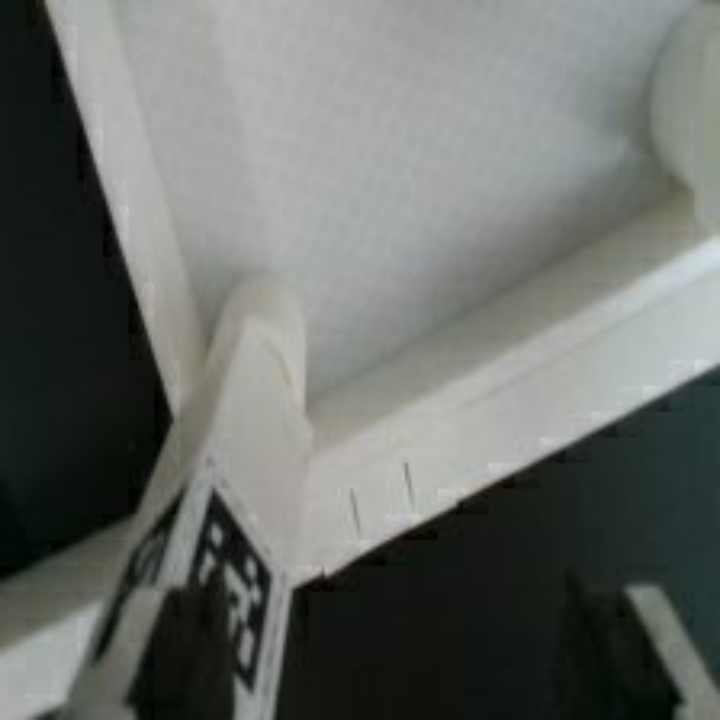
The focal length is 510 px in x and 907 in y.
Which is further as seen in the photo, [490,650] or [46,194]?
[490,650]

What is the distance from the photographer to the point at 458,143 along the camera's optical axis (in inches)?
7.10

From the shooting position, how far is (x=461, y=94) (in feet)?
0.580

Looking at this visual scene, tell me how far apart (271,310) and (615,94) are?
129 mm

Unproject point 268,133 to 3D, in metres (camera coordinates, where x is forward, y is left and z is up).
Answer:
(0.175, 0.033, 0.043)

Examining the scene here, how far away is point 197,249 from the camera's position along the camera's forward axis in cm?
18.2

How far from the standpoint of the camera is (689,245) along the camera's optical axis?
0.172 metres

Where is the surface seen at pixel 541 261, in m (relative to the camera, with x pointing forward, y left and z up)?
(0.193, -0.067, 0.020)

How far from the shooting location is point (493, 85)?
0.177 meters

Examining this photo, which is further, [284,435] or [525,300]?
[525,300]

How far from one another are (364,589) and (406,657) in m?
0.030

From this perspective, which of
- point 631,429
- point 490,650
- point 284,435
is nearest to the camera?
point 284,435

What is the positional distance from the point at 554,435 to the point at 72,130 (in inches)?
6.94

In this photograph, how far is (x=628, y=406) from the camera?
18.0cm

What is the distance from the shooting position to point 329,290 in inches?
7.47

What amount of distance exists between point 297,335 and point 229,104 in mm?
50

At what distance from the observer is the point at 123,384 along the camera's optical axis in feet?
0.637

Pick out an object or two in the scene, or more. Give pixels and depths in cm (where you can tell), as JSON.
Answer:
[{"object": "tabletop", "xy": [387, 194], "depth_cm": 18.3}, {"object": "tagged leg", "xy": [220, 531]}]
